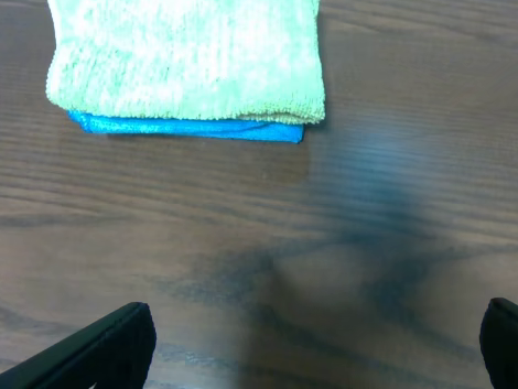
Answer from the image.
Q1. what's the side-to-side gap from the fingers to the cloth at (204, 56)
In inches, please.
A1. Left by 2.6in.

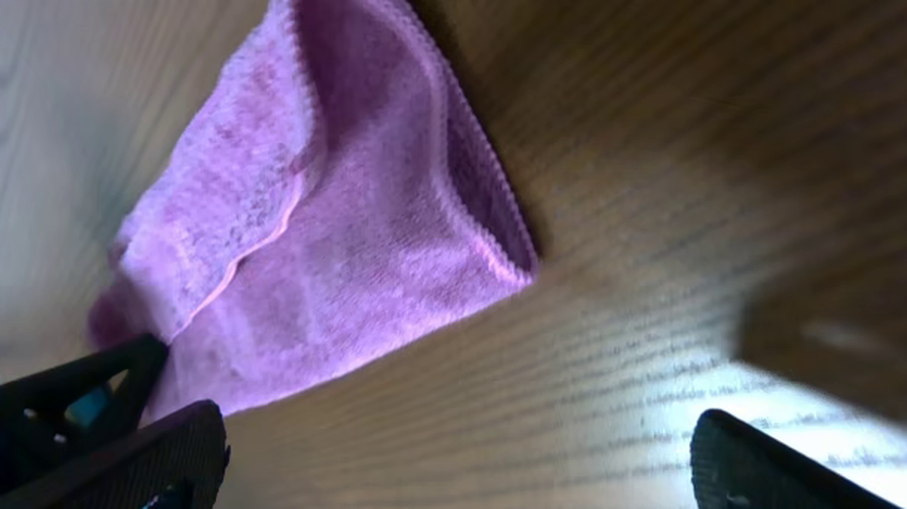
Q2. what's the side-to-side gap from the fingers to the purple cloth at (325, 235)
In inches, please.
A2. Left by 1.8in.

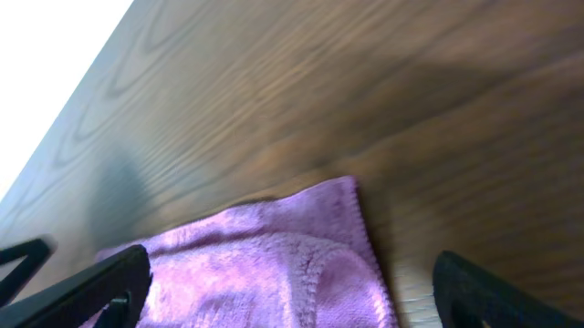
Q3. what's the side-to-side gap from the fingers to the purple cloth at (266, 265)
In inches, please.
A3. Left by 0.5in.

